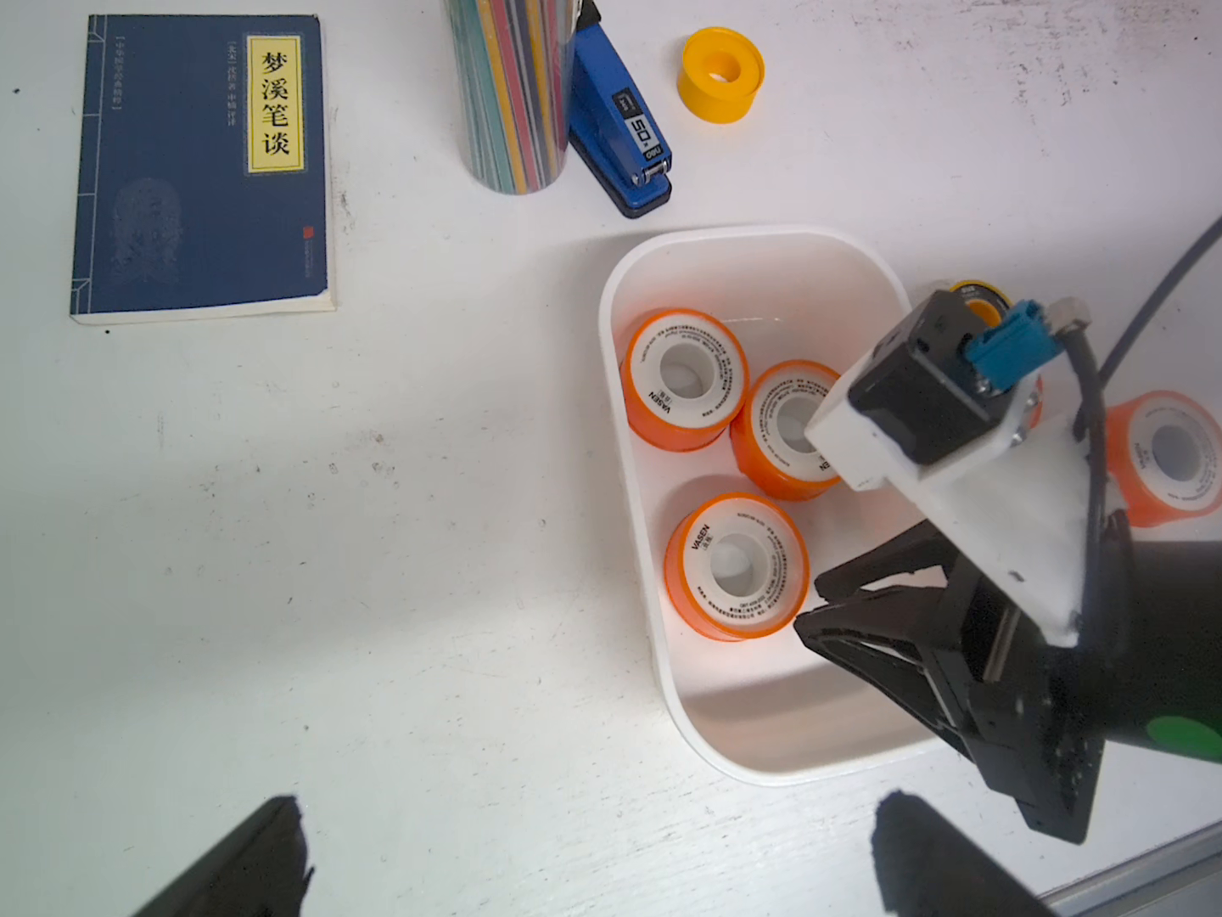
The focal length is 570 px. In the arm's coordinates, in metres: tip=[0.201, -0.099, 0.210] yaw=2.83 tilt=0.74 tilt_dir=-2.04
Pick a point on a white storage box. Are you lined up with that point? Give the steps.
White storage box: at (772, 712)
Spot straight below the gripper: (550, 719)
Error right in the image ≈ 0.116 m
Error up in the image ≈ 0.002 m
Image right, in the arm's axes = (cos(yaw), sin(yaw)) = (cos(2.83), sin(2.83)) = (-0.952, 0.307)
Image up, in the arm's axes = (-sin(yaw), cos(yaw)) = (-0.307, -0.952)
Move = error right × image right + error up × image up = 0.116 × (-0.952, 0.307) + 0.002 × (-0.307, -0.952) = (-0.111, 0.034) m
New position = tip + move = (0.201, -0.099) + (-0.111, 0.034) = (0.090, -0.065) m
Length of the move = √((-0.111)² + 0.034²) = 0.116 m
Lined up (within 0.02 m)? 0.116 ≥ 0.02, so no
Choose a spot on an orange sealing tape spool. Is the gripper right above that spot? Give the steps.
Orange sealing tape spool: at (681, 362)
Spot straight below the gripper: (550, 719)
Error right in the image ≈ 0.066 m
Error up in the image ≈ 0.176 m
Image right, in the arm's axes = (cos(yaw), sin(yaw)) = (cos(2.83), sin(2.83)) = (-0.952, 0.307)
Image up, in the arm's axes = (-sin(yaw), cos(yaw)) = (-0.307, -0.952)
Move = error right × image right + error up × image up = 0.066 × (-0.952, 0.307) + 0.176 × (-0.307, -0.952) = (-0.117, -0.147) m
New position = tip + move = (0.201, -0.099) + (-0.117, -0.147) = (0.084, -0.246) m
Length of the move = √((-0.117)² + (-0.147)²) = 0.188 m
Lined up (within 0.02 m)? 0.188 ≥ 0.02, so no
